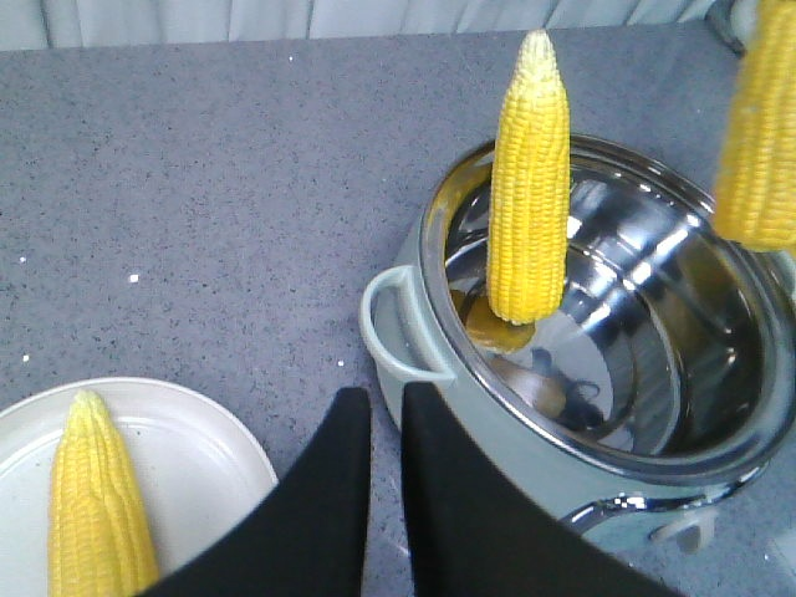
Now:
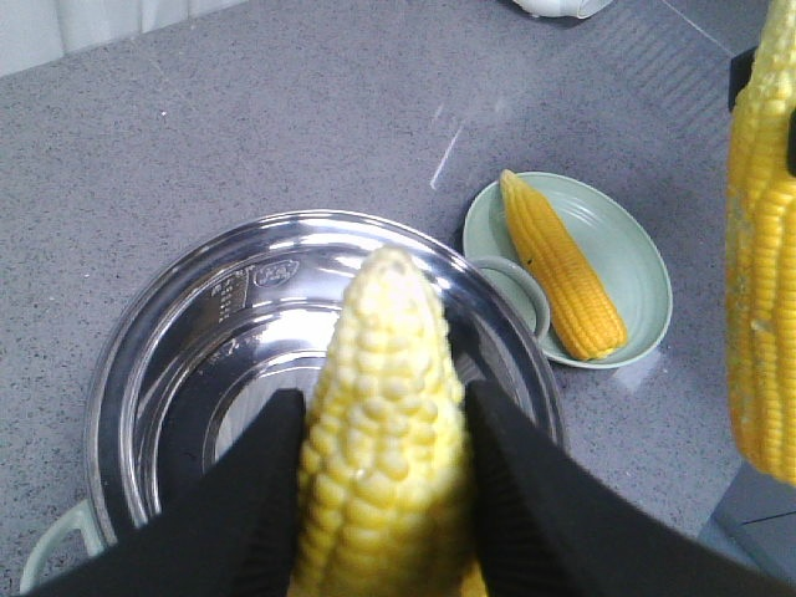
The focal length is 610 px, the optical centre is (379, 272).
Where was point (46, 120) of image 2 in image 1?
[378, 71]
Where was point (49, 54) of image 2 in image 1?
[389, 30]
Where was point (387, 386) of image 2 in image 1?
moved
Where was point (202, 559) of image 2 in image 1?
on the gripper
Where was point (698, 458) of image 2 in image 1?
out of view
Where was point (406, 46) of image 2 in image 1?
[671, 91]
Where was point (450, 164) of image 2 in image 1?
hidden
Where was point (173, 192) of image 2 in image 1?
[457, 144]
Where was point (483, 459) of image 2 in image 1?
on the gripper
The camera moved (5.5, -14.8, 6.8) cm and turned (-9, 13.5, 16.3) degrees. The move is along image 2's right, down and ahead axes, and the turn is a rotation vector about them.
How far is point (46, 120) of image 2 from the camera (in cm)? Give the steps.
Match in image 1: (378, 71)
Lens distortion: small
Without the rotation = (378, 71) rotated by (9, -13.5, -16.3) degrees = (150, -21)
Disparity in y = -21 - 120 = -141 px
Pixels from centre = -21 - 272 = -293 px
Depth = (focal length × move down - pixels from centre × move ahead) / disparity = (610 × (-14.8) - (-293) × 6.8) / (-141) = (-9028 - (-1992.4)) / (-141) = -7035.6 / (-141) = 49.9 cm
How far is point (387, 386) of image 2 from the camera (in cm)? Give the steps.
Match in image 1: it moved, so can't triangulate
Depth by eye ≈ 9.8 cm
